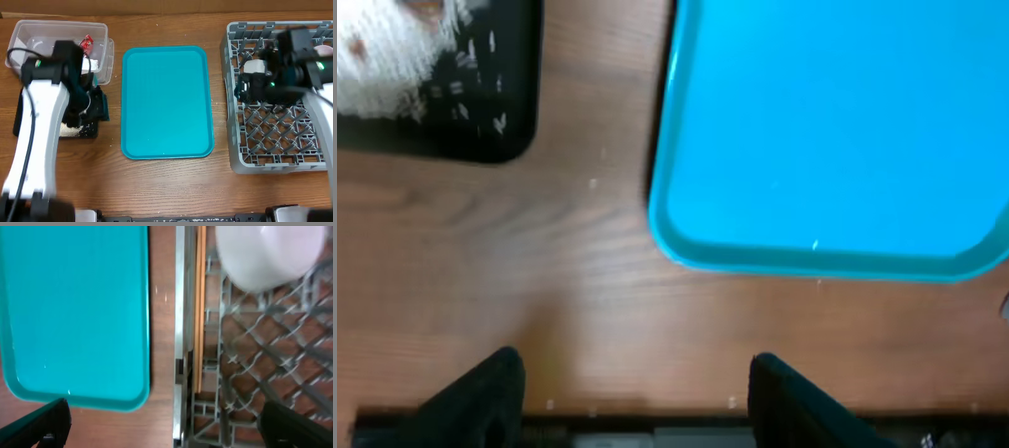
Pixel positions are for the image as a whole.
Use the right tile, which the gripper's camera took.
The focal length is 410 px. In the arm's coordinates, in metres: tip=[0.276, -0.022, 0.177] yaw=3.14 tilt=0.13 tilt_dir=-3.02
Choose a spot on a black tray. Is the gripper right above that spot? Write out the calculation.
Black tray: pixel (494, 92)
Spot straight below the gripper: (602, 156)
Offset right in the picture ≈ -0.061 m
Offset up in the picture ≈ 0.041 m
Picture right, in the arm's axes = (cos(yaw), sin(yaw)) = (cos(3.14), sin(3.14)) = (-1.000, 0.002)
Picture up, in the arm's axes = (-sin(yaw), cos(yaw)) = (-0.002, -1.000)
Move = offset right × picture right + offset up × picture up = -0.061 × (-1.000, 0.002) + 0.041 × (-0.002, -1.000) = (0.061, -0.041) m
Target = tip + move = (0.276, -0.022) + (0.061, -0.041) = (0.337, -0.063) m
Length of the move = √(0.061² + (-0.041)²) = 0.073 m
Lined up (within 0.02 m)? 0.073 ≥ 0.02, so no
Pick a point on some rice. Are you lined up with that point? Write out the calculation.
Rice: pixel (340, 63)
Spot straight below the gripper: (602, 156)
Offset right in the picture ≈ -0.139 m
Offset up in the picture ≈ 0.059 m
Picture right, in the arm's axes = (cos(yaw), sin(yaw)) = (cos(3.14), sin(3.14)) = (-1.000, 0.002)
Picture up, in the arm's axes = (-sin(yaw), cos(yaw)) = (-0.002, -1.000)
Move = offset right × picture right + offset up × picture up = -0.139 × (-1.000, 0.002) + 0.059 × (-0.002, -1.000) = (0.139, -0.059) m
Target = tip + move = (0.276, -0.022) + (0.139, -0.059) = (0.415, -0.081) m
Length of the move = √(0.139² + (-0.059)²) = 0.151 m
Lined up (within 0.02 m)? 0.151 ≥ 0.02, so no
